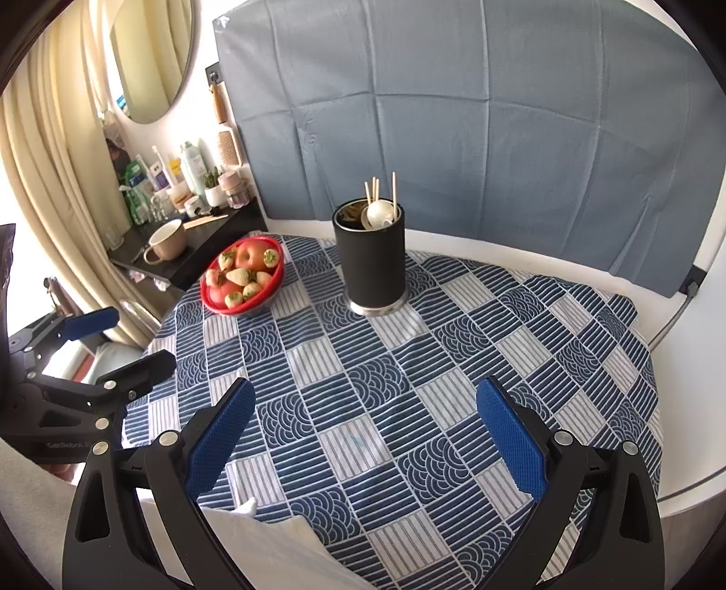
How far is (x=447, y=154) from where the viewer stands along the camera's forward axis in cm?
45.5

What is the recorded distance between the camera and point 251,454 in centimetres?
32.4

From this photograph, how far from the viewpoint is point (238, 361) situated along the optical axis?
0.435m

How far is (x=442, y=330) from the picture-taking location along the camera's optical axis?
17.14 inches

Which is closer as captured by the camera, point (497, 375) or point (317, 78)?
point (497, 375)

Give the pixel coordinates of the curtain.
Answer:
(50, 191)

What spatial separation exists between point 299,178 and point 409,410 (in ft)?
1.868

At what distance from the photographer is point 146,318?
2.135 feet

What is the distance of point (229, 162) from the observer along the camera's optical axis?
63.0 cm

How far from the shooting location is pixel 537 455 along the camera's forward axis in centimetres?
6.3

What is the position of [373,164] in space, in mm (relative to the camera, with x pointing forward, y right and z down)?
(530, 24, -286)

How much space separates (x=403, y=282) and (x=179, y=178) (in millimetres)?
797

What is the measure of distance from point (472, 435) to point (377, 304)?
0.256m

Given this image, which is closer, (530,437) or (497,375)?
(530,437)

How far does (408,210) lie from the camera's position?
1.921 ft

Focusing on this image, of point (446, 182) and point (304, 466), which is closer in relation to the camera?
point (304, 466)

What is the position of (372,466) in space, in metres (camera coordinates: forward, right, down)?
(0.305, 0.014, 0.205)

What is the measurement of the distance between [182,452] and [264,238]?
50.8cm
